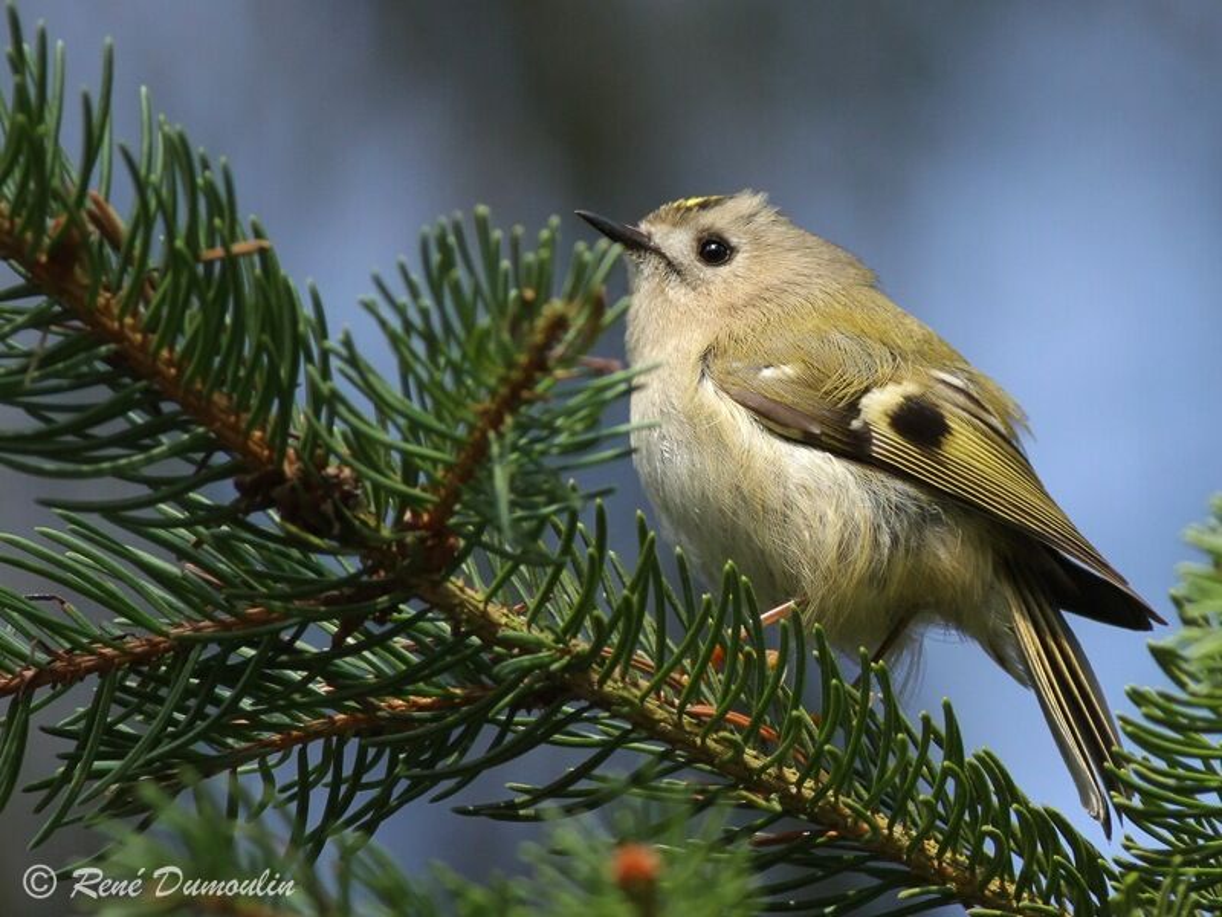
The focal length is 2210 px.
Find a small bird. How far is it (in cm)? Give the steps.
Location: (853, 462)
Edges: (578, 214), (1118, 737)
Apparent span = √((1118 − 578)² + (737 − 214)²) = 752 px
True span ≈ 7.8 cm
Depth = focal length × true span / apparent span = 2210 × 7.8 / 752 = 22.9 cm
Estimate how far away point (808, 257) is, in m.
0.278
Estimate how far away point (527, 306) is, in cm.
13.7
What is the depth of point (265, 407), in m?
0.145
